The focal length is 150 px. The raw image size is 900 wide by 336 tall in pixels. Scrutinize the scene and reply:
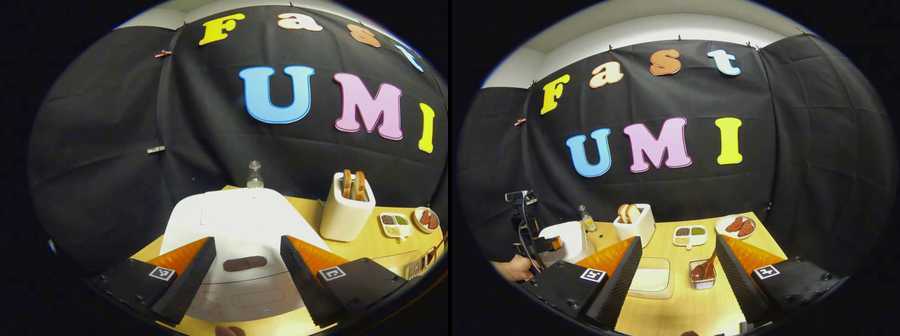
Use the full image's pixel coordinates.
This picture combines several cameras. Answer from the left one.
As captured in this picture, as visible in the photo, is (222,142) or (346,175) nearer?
(346,175)

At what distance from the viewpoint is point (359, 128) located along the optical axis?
1.276ft

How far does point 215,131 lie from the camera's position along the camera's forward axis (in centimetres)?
69.4

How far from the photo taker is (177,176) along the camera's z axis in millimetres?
907

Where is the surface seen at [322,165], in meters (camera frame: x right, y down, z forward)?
(0.404, -0.011, 0.519)

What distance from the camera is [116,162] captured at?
0.651 meters

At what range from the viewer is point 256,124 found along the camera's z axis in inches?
23.89

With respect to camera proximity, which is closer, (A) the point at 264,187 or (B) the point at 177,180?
(A) the point at 264,187

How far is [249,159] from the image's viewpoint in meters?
0.670

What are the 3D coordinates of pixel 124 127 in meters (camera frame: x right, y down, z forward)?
(-0.543, -0.238, 0.647)

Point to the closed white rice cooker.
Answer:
[235, 224]

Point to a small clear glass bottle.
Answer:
[254, 175]

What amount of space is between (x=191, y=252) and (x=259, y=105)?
0.620m

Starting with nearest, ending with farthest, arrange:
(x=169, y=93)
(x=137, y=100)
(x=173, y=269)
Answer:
(x=173, y=269) < (x=137, y=100) < (x=169, y=93)

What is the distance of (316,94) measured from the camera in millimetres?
441

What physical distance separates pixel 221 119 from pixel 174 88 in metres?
0.389

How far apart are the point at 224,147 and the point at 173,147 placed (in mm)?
340

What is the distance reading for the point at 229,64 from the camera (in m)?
0.555

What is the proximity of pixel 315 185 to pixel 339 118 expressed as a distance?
1.134 ft
